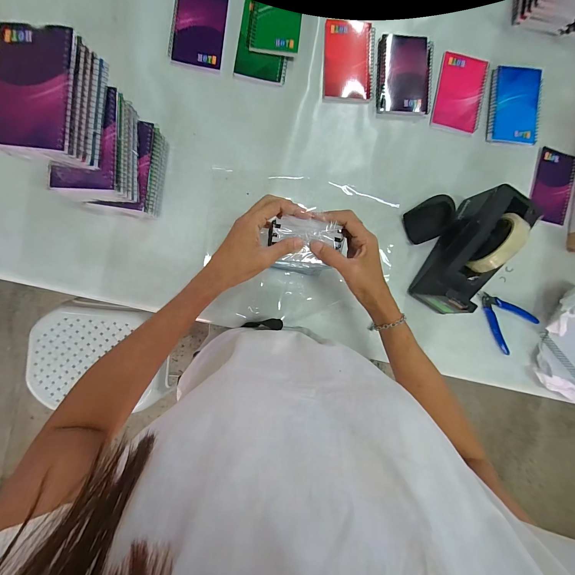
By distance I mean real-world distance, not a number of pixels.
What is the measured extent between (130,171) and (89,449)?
35.3 cm

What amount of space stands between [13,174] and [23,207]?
0.050 metres

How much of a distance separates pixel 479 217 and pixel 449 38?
1.225ft

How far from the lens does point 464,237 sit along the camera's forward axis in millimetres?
453

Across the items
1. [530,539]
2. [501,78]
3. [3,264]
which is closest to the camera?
[530,539]

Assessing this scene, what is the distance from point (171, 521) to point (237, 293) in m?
0.347

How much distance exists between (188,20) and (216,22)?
0.047 metres

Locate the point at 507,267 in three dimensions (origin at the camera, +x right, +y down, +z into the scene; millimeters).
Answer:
(413, -38, 530)

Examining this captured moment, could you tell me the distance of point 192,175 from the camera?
0.483 meters

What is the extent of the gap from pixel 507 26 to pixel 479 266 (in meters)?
0.504

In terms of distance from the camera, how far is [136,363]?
0.310 metres

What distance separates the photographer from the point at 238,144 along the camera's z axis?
0.494 metres

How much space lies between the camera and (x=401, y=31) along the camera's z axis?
1.704 feet

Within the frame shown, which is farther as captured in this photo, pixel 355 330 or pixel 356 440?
pixel 355 330

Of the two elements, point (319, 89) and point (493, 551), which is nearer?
point (493, 551)

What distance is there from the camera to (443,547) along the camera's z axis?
5.98 inches

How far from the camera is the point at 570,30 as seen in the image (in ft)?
1.762

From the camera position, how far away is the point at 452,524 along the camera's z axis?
0.542 feet

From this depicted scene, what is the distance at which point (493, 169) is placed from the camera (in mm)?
525

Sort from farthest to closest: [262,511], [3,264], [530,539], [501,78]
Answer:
1. [501,78]
2. [3,264]
3. [530,539]
4. [262,511]

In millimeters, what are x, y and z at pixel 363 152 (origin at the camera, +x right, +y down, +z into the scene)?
(139, -245, 514)

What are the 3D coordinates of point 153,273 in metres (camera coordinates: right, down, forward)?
(-0.227, -0.023, 0.477)
